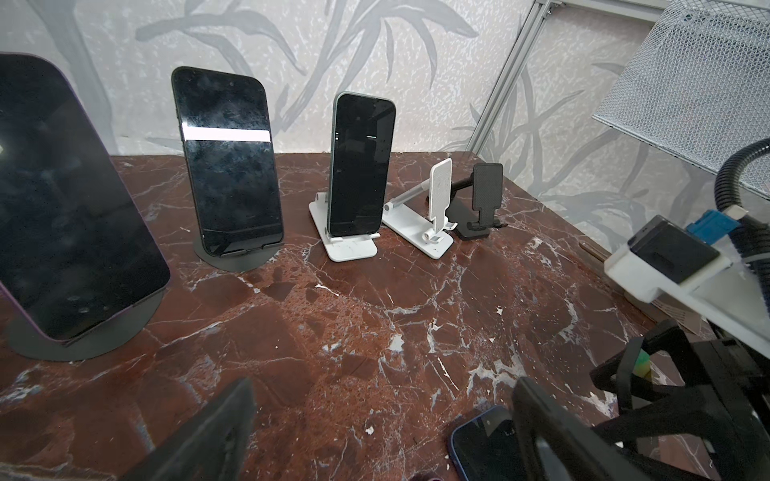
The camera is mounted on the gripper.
From the tips of the fingers, how far forward along the approach axis is the white phone stand at (x=421, y=231)? Measure in mm. Reply in plain English.
Answer: Looks like 310 millimeters.
how far till the fingertips are even with the round-based stand at (x=113, y=333)
Measure in mm. Reply in plain English.
Answer: The round-based stand at (x=113, y=333) is 92 millimeters ahead.
The black stand at (x=474, y=224): how far in front of the fingers, along the direction the hand points? Measure in mm. Reply in plain English.
Answer: Something like 327 millimeters.
does the gripper need to shift left to line up with the black stand at (x=474, y=224)
True or false?
Answer: false
how far left-right is the round-based stand at (x=113, y=333) relative to the hand
Measure in mm. Reply in plain English.
Answer: I'd say 208 millimeters to the left.
lateral delta fingertips to the white phone stand at (x=421, y=231)
Measure in mm. Reply in plain English.
Answer: From here, 58 millimeters to the right.
